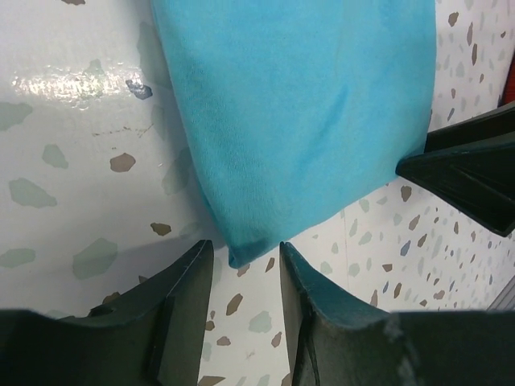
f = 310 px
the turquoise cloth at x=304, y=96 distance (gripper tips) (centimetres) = 8
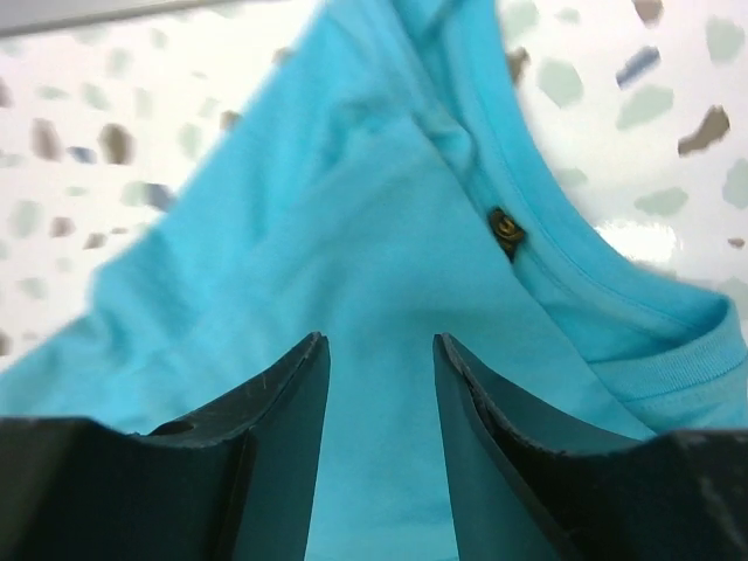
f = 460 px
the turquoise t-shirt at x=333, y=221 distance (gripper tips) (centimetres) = 6
